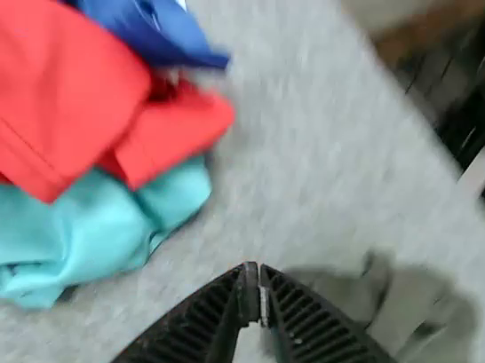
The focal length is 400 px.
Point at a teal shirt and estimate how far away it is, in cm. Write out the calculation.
Location: (101, 230)
Opposite edges: (94, 171), (110, 275)
Span in pixels = sqrt((110 - 94)**2 + (275 - 171)**2) = 105 px
Actual span ~ 7.4 cm
Depth = focal length * actual span / span in pixels = 400 * 7.4 / 105 = 28.2 cm
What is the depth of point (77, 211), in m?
0.263
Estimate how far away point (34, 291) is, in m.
0.269
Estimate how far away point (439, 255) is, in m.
0.414
